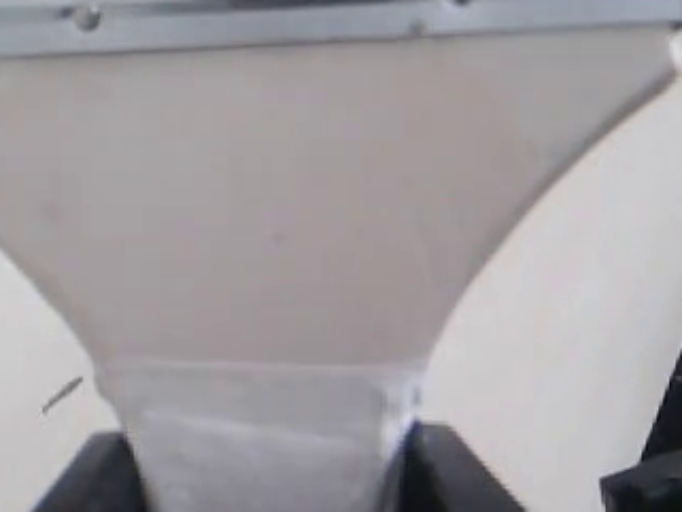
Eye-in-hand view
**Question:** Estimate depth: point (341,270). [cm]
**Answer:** 9.4

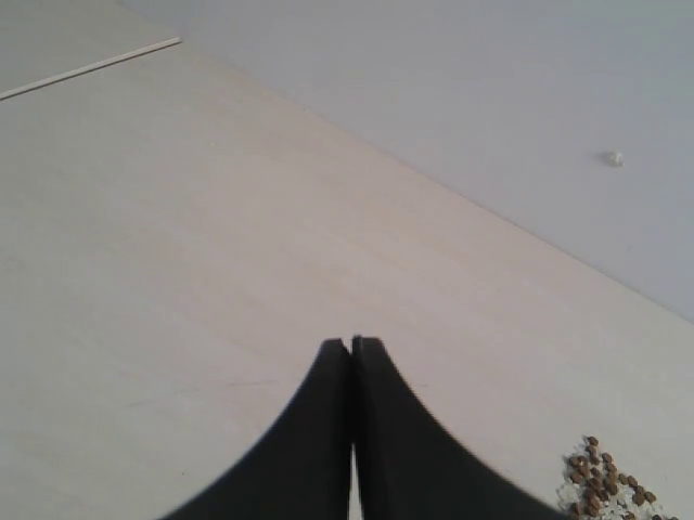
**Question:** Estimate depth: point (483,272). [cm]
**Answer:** 53.4

